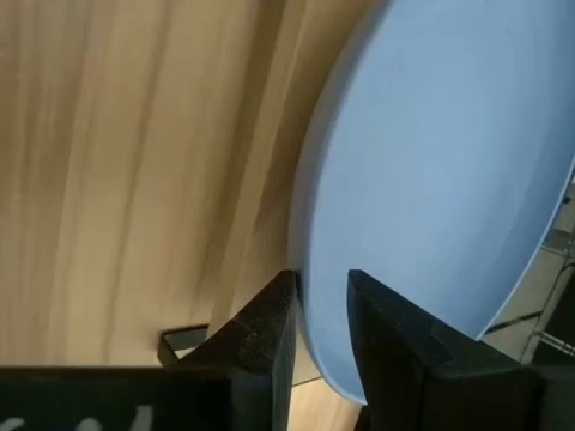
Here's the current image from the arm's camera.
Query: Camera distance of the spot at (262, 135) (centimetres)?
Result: 11.7 centimeters.
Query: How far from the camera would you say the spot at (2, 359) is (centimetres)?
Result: 13.4 centimeters.
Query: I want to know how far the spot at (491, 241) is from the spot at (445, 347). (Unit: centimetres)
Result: 18.0 centimeters.
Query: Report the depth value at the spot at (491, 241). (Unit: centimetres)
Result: 22.0 centimeters.
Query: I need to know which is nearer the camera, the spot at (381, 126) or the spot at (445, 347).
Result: The spot at (445, 347).
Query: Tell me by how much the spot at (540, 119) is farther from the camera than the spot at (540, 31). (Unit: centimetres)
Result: 2.8 centimeters.
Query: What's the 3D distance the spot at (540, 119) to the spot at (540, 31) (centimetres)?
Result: 4.7 centimeters.
